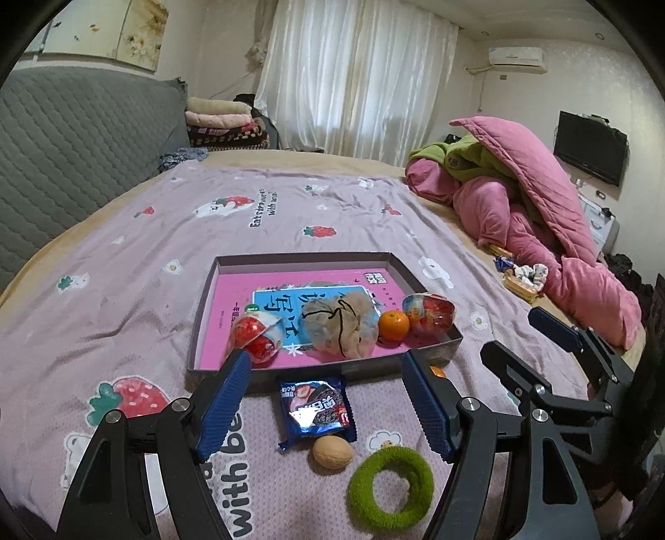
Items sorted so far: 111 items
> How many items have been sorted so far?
So far, 111 items have been sorted.
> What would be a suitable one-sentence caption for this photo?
Robot grippers reach toward a shallow box of small items on a bed with a strawberry-patterned sheet.
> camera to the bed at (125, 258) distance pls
I'd estimate 36.6 cm.
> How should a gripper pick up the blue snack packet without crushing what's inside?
Pinch it gently, using light force.
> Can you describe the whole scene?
Black gripper arms with blue pads extend over a bed covered by a pale purple sheet with strawberry prints, where a shallow pink-lined box holds an orange fruit and several wrapped items. A blue snack packet, a brown nut-like object and a fuzzy green ring lie in front of the box. Behind are a pink quilt, folded bedding, white curtains, a wall-mounted TV and an air conditioner.
